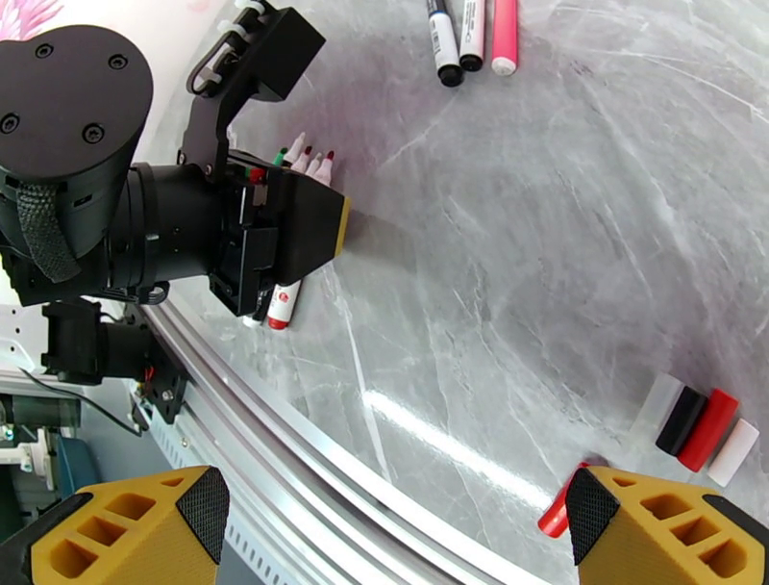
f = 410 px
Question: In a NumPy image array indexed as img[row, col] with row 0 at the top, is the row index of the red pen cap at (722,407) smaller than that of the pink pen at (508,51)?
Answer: No

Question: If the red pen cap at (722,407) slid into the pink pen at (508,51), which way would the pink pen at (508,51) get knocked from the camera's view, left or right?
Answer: Left

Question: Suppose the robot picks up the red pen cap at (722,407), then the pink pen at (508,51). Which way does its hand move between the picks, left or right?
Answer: Left

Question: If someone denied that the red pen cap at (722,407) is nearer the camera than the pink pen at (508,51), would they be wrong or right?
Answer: Wrong

